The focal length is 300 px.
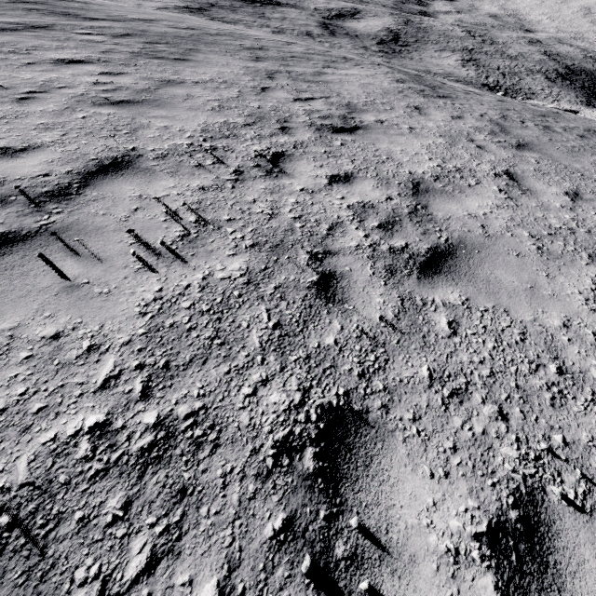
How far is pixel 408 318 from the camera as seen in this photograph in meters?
2.52

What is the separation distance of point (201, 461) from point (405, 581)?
1129 mm

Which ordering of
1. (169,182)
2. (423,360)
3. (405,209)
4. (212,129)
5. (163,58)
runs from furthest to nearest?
1. (163,58)
2. (212,129)
3. (405,209)
4. (169,182)
5. (423,360)

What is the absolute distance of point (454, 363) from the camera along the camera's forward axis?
227cm

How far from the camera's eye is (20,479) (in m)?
1.45

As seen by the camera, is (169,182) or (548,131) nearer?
(169,182)

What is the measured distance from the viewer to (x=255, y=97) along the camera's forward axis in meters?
6.67

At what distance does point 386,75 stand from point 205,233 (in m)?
12.2

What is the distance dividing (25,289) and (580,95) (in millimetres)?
96976

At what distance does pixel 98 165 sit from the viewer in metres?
3.62

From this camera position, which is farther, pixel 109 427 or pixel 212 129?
pixel 212 129

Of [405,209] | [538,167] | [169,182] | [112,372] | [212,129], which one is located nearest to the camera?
[112,372]

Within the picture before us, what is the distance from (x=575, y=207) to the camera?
185 inches

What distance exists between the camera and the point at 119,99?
5.31 metres

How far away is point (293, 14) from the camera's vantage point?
234 feet

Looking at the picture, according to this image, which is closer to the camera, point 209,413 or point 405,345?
point 209,413

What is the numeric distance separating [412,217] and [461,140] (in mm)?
4121

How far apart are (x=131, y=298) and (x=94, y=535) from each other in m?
1.46

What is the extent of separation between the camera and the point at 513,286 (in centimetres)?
304

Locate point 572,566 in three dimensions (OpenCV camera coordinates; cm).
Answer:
(138, 135, 149)

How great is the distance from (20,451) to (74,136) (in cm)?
423

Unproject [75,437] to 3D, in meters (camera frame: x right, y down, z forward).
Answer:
(-1.19, 0.75, 1.60)

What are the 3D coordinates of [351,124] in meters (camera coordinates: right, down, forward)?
(1.13, -3.66, 6.28)
